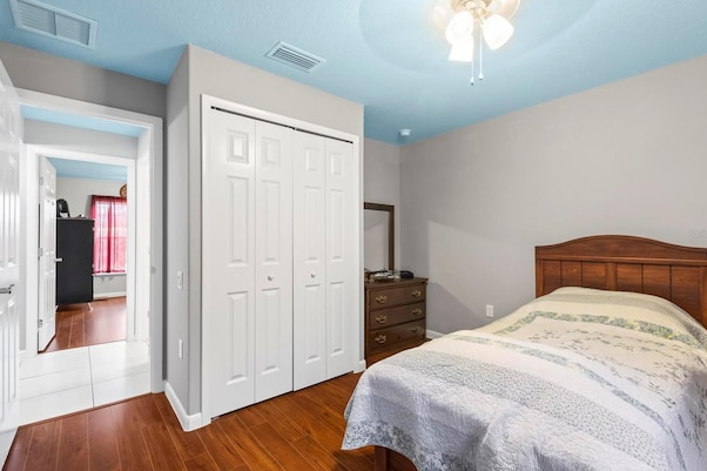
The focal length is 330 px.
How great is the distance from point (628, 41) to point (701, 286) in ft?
5.24

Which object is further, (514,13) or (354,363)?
(354,363)

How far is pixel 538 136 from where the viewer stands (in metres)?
2.98

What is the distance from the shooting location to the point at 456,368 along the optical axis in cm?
141

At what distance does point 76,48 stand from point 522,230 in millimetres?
3671

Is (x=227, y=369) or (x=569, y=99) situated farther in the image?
(x=569, y=99)

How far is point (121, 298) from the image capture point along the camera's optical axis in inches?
258

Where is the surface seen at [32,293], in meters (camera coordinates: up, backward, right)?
(-0.56, -3.25, -3.13)

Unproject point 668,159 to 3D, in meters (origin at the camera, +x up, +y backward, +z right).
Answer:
(0.53, -2.29, 2.20)

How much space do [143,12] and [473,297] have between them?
3.45 m

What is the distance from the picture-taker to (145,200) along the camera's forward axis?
356 cm

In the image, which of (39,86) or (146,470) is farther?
(39,86)

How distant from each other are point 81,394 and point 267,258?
181 cm

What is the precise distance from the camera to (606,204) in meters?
2.58

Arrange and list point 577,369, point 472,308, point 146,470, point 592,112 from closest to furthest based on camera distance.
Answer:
point 577,369, point 146,470, point 592,112, point 472,308

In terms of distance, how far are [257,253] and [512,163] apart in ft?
8.16

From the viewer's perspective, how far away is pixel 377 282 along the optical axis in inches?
140

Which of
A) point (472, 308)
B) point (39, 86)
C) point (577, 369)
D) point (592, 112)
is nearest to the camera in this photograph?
point (577, 369)

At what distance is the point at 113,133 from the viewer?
336 cm

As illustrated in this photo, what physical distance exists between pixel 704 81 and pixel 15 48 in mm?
4428

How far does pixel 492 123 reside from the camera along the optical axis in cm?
331

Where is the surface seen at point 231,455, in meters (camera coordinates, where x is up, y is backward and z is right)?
(-1.22, -1.85, -0.67)

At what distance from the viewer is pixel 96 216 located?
6623 millimetres
